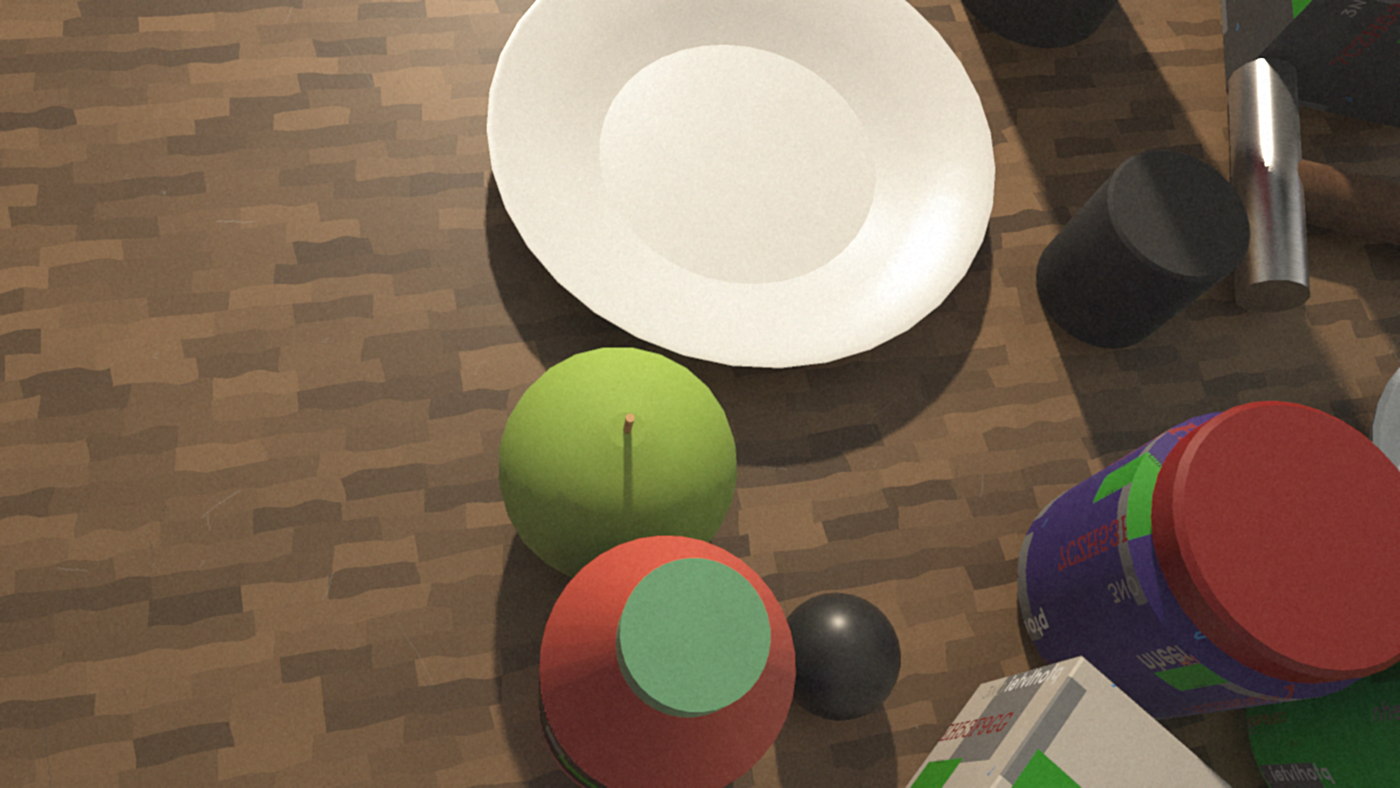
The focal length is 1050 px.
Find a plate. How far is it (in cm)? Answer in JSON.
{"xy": [743, 169], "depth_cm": 41.7}
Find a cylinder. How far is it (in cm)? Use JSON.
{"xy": [1142, 249], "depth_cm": 36.2}
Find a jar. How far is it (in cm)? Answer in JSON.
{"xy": [1224, 563], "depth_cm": 27.8}
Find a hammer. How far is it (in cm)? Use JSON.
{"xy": [1291, 190], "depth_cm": 42.5}
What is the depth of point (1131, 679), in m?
0.322
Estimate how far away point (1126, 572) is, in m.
0.299
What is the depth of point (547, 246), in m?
0.372
